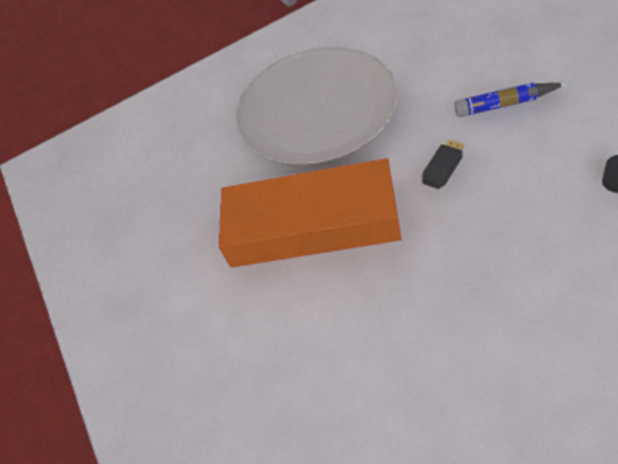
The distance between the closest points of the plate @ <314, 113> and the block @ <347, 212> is 2.6 cm.
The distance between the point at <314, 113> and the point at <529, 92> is 18.9 cm.
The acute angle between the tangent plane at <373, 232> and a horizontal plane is 90 degrees.
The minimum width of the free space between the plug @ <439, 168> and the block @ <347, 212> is 2.3 cm.
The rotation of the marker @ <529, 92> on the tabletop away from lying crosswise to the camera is 7 degrees.
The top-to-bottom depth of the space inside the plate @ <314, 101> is 0.9 cm.
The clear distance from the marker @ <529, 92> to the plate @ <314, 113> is 5.0 cm.
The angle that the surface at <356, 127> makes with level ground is 2 degrees.
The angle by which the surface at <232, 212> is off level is 0 degrees.
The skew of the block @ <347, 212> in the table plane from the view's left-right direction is 3 degrees.
